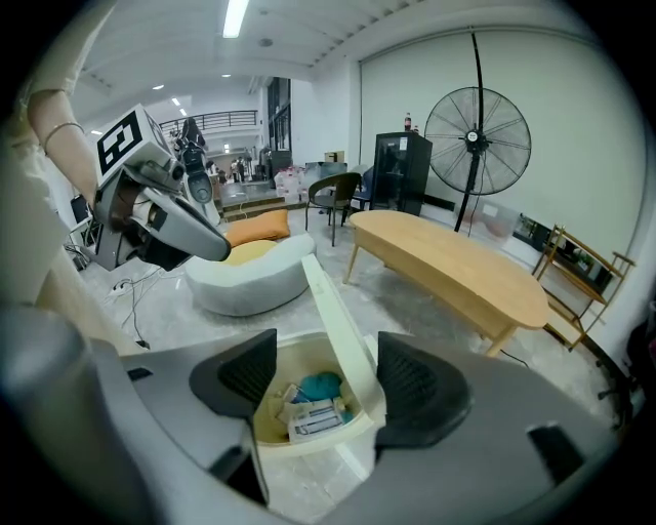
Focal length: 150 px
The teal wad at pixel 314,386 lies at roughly 42 cm from the camera.
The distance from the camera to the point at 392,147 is 111 cm.
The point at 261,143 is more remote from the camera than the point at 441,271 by 554 cm.
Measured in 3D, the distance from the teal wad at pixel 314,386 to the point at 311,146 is 393 cm.
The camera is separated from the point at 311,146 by 301 cm.
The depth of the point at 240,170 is 589 cm.
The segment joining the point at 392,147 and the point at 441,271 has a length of 124 cm.
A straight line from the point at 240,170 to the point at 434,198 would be 744 cm long.
